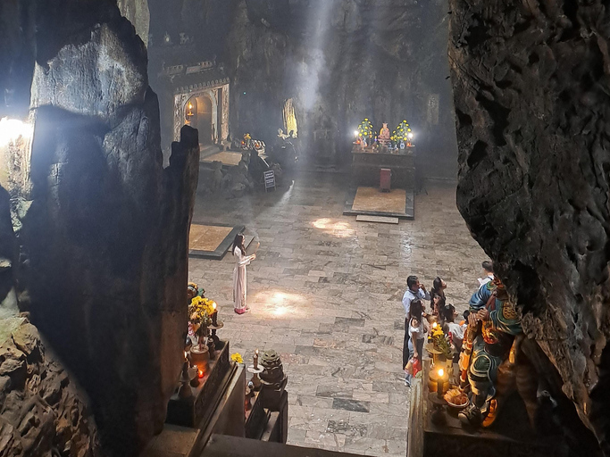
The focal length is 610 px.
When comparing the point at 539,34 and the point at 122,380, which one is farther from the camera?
the point at 122,380

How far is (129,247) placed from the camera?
7.39m

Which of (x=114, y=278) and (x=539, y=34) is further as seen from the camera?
(x=114, y=278)

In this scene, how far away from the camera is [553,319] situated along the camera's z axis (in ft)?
18.5

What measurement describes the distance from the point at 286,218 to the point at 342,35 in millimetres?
9903

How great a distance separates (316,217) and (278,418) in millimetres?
11801

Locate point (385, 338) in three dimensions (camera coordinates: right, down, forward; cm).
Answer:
(178, 244, 1358)

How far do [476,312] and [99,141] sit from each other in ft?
16.8

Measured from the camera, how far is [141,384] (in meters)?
7.70

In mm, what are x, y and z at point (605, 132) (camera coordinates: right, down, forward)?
(2211, -707, 4519)

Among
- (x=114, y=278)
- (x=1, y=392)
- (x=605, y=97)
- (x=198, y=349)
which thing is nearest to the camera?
(x=605, y=97)

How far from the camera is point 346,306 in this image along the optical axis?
15.1 metres

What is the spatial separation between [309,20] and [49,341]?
2228 cm

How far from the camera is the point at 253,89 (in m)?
28.9

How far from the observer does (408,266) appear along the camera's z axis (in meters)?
17.5

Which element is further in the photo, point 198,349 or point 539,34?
point 198,349

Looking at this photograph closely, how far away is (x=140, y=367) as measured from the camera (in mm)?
7672

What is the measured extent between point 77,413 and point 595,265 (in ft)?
19.5

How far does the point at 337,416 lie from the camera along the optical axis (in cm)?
1107

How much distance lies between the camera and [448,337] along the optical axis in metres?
9.09

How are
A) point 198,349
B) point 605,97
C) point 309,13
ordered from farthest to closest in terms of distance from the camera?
point 309,13
point 198,349
point 605,97

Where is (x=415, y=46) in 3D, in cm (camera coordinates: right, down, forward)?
(486, -797, 2694)

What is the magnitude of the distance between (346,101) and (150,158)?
70.4 ft
